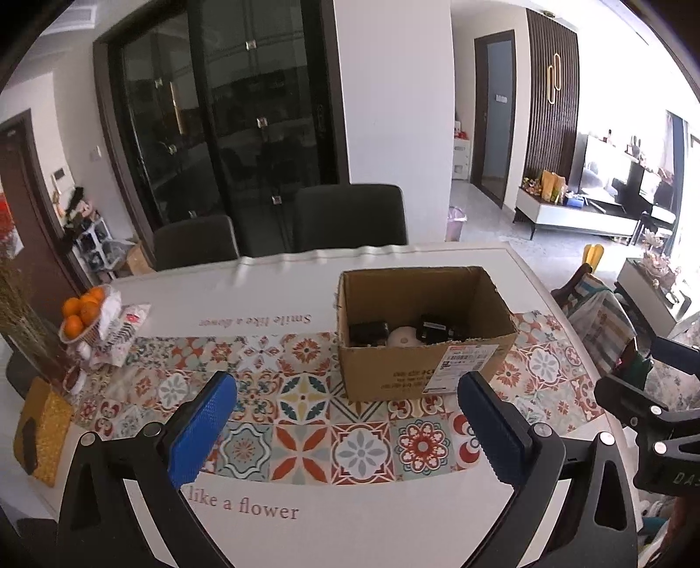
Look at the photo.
### How far from the camera would you say the surface at (541, 350) is?
(1) 67.5 centimetres
(2) 43.3 centimetres
2

### Ranking the surface at (286, 333) and the surface at (187, 472) by distance from the camera, which comes out farther?
(1) the surface at (286, 333)
(2) the surface at (187, 472)
1

### From the viewpoint of this shot, is the surface at (357, 304) under 100 centimetres away?
(1) Yes
(2) No
1

### Is it the surface at (420, 195) or the surface at (323, 325) that's farther from the camera?
(1) the surface at (323, 325)
(2) the surface at (420, 195)
2

